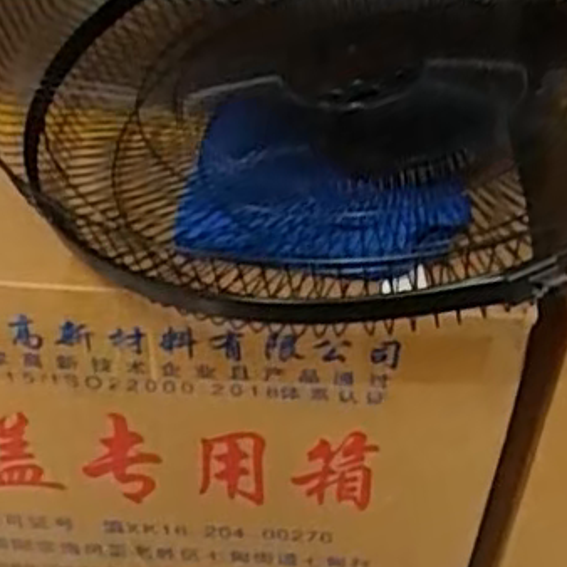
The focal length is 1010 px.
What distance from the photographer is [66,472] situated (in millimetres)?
769

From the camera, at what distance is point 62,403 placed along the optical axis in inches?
28.16

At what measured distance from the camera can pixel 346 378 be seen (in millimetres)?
680

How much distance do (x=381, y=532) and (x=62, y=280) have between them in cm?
33.5

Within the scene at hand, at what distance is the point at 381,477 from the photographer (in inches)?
29.70

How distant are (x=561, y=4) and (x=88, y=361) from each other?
1.437 ft

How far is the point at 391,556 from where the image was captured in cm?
81.8

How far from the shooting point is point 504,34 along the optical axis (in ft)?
2.59

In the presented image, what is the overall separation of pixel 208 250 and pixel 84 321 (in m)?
0.09

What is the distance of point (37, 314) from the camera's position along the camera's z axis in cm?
66.1

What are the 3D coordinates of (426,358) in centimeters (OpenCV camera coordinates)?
(9.4, 4.9, 66.1)

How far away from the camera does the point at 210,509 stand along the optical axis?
790mm

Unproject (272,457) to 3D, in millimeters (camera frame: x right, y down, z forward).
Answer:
(-8, 130, 745)

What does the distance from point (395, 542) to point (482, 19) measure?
16.31 inches

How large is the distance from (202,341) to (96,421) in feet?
0.39

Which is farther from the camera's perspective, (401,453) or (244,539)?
(244,539)

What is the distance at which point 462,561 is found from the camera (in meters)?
0.82

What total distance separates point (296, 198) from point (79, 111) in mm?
226

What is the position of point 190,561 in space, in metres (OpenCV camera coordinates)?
(-0.079, 0.236, 0.840)
